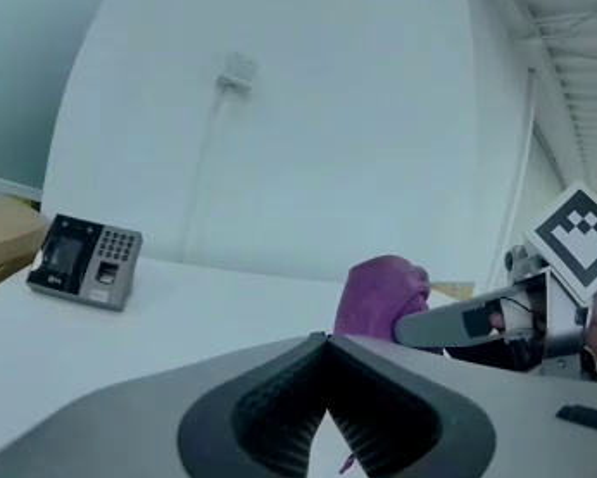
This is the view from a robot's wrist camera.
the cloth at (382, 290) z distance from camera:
21 centimeters
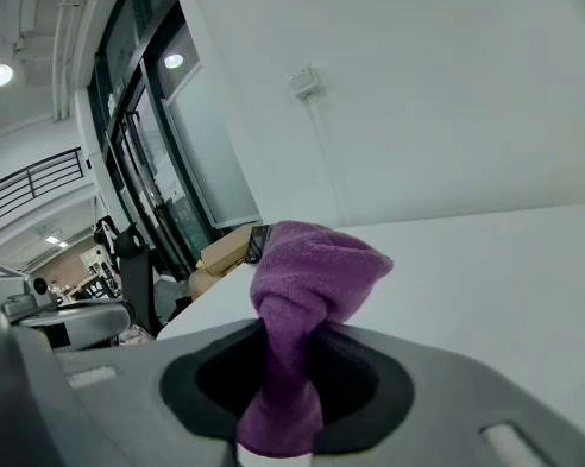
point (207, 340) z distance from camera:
7 centimeters
